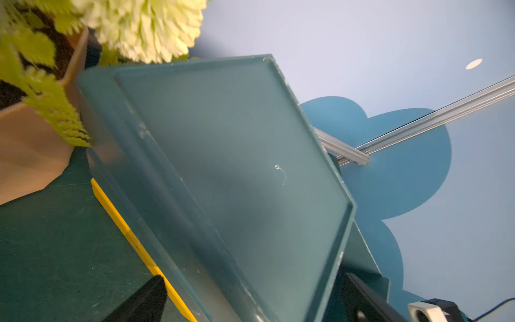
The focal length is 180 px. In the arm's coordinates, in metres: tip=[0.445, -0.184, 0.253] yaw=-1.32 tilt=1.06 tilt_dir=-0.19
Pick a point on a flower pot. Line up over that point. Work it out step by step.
Flower pot: pixel (45, 160)
Going straight down, the gripper lands at: (237, 266)
Error right in the image ≈ -0.130 m
Error up in the image ≈ 0.081 m
Image right, in the arm's axes = (cos(yaw), sin(yaw)) = (cos(-1.32), sin(-1.32)) = (0.248, -0.969)
Image up, in the arm's axes = (-sin(yaw), cos(yaw)) = (0.969, 0.248)
Move = error right × image right + error up × image up = -0.130 × (0.248, -0.969) + 0.081 × (0.969, 0.248) = (0.046, 0.146) m
Goal = tip + move = (0.445, -0.184) + (0.046, 0.146) = (0.491, -0.038) m
Distance to move = √(0.046² + 0.146²) = 0.153 m
Lined up before moving (within 0.02 m)? 0.153 ≥ 0.02, so no
